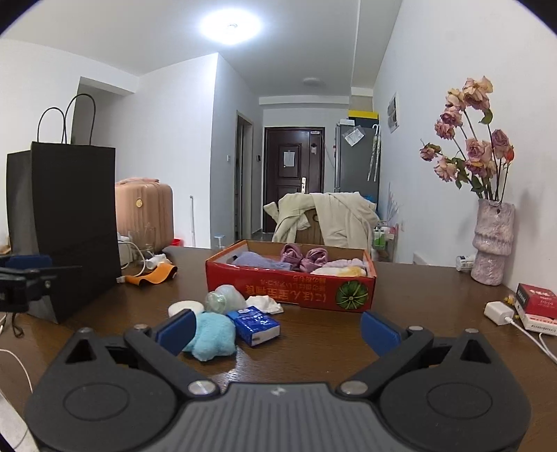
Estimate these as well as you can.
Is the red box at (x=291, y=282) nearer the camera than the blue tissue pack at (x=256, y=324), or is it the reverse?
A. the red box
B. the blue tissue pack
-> B
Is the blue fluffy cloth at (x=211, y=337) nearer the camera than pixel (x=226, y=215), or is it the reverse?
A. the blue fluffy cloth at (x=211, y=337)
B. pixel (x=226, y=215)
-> A
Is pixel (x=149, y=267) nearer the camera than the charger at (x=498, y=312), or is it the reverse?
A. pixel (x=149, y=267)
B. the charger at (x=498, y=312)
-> B
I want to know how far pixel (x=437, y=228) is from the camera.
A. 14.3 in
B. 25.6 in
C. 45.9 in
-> C
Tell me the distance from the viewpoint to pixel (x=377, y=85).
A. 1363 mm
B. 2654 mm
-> B
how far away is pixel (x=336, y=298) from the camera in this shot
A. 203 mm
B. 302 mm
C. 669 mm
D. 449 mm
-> D
